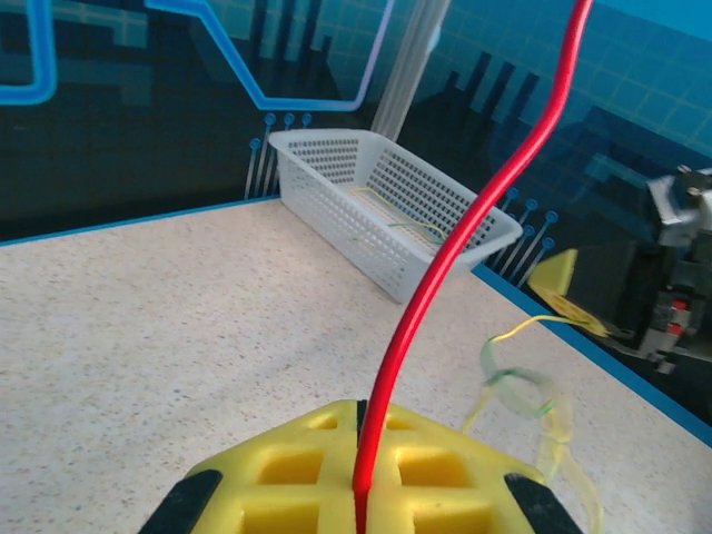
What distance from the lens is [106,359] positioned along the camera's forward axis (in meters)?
0.384

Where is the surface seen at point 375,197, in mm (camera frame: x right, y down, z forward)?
(36, -128, 806)

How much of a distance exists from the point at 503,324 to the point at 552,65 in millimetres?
384

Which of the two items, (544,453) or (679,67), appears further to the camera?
(679,67)

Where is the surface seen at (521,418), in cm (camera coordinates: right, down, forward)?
(18.7, 17.2, 48.7)

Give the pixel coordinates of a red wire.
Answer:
[468, 221]

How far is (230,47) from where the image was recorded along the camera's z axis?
530 mm

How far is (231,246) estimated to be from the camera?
0.573 meters

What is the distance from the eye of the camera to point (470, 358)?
1.787 ft

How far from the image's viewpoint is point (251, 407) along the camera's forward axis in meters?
0.393

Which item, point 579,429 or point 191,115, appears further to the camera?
point 191,115

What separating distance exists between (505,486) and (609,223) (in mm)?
673

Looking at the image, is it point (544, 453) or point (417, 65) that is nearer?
point (544, 453)

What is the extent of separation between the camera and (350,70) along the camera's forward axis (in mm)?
698

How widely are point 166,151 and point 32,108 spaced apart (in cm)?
15.1

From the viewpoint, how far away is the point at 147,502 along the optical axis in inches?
12.05

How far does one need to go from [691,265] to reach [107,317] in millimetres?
469

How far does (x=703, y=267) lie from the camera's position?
23.6 cm
